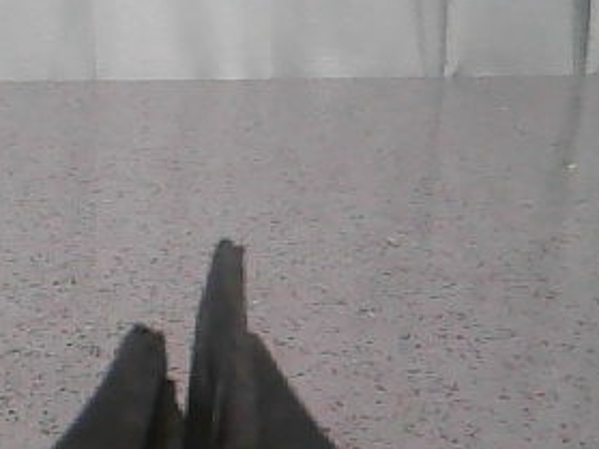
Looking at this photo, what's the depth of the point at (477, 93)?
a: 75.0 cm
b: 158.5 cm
a
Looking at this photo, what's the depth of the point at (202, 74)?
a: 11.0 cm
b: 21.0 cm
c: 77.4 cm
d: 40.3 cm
c
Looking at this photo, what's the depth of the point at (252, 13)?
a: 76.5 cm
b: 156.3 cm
a
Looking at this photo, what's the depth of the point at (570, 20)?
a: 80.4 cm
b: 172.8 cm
a
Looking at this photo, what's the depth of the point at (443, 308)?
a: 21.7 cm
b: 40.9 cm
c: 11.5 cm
b
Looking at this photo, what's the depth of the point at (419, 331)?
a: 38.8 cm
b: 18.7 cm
a
